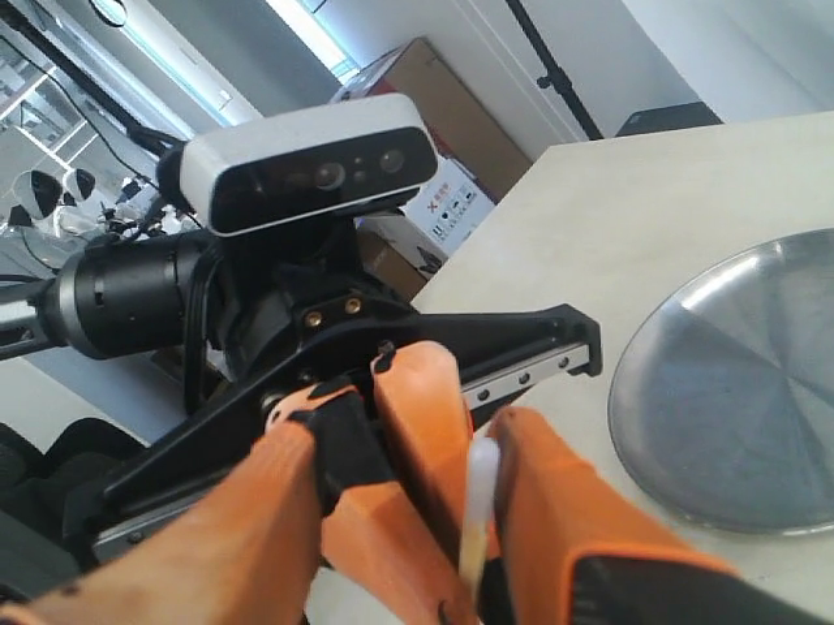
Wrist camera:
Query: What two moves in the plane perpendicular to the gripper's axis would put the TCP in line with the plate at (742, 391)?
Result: 24.7cm to the right; 17.0cm down
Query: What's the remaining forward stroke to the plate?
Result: 31.8cm
